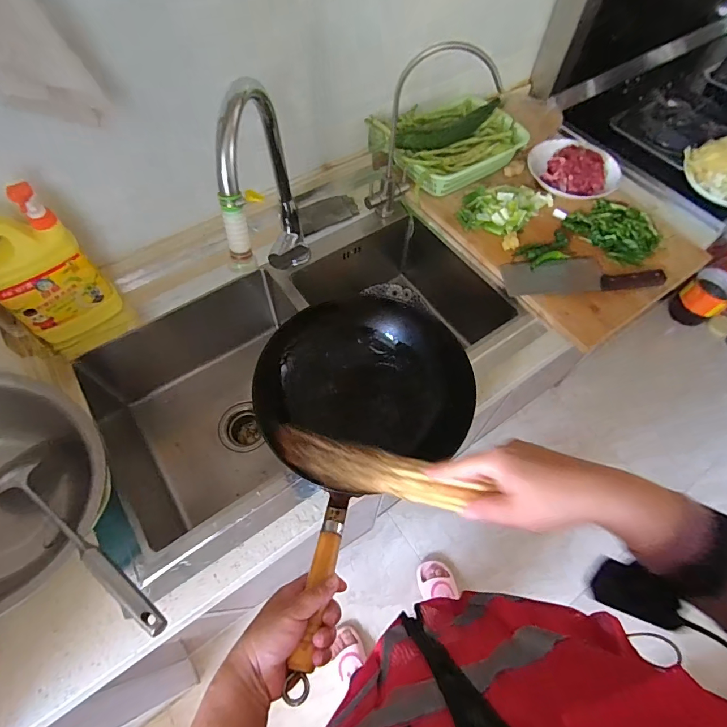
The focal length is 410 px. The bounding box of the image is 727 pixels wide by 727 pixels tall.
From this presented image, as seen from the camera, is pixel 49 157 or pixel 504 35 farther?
pixel 504 35

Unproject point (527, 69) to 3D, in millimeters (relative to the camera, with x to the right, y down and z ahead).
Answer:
(401, -716, 1017)

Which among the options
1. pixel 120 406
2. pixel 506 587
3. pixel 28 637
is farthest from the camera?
pixel 506 587

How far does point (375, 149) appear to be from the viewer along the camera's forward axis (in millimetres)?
942

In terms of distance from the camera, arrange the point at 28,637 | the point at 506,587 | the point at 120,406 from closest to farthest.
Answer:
the point at 28,637, the point at 120,406, the point at 506,587

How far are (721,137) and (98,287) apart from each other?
4.225 ft

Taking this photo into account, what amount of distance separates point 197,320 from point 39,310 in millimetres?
367

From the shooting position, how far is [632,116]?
1018 mm

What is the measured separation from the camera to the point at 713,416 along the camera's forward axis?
1.49 m

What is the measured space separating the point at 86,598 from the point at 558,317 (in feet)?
2.76

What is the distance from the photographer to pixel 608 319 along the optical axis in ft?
2.45

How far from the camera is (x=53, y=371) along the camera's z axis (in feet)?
2.23

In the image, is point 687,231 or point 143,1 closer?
point 143,1

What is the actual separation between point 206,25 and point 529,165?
2.174 feet

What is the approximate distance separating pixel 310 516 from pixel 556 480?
1.225 ft

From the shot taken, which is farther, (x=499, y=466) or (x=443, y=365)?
(x=443, y=365)

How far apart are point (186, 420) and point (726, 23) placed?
1901 mm

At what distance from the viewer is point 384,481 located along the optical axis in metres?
0.45

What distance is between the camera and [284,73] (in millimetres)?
739

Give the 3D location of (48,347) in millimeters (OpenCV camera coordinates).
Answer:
(-547, -28, 712)

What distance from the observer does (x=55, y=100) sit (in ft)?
1.71

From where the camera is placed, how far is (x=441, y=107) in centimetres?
93.3

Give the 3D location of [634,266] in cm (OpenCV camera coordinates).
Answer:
(52.7, -18.8, 80.3)
